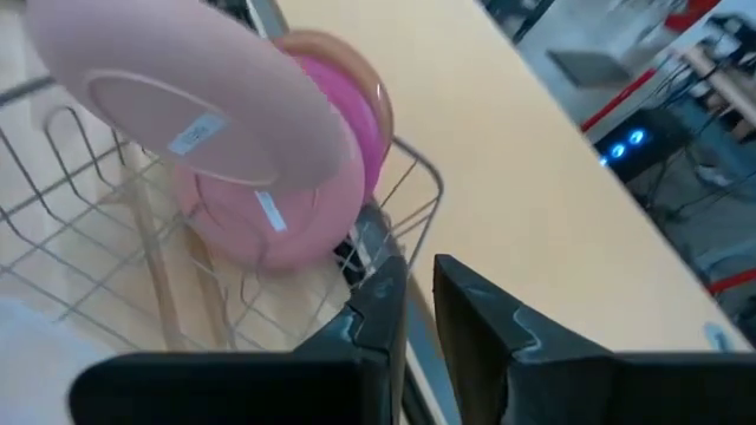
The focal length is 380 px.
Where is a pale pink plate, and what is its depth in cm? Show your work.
Pixel: (277, 230)
Edge pixels: (194, 227), (362, 185)
Apparent size = sqrt((362 - 194)^2 + (227 - 185)^2) = 173 px
Real size ≈ 17.2 cm
Distance = focal length * real size / apparent size = 380 * 17.2 / 173 = 37.8 cm
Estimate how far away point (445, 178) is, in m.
0.683
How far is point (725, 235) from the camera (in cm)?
233.1
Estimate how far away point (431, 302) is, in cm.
49.8
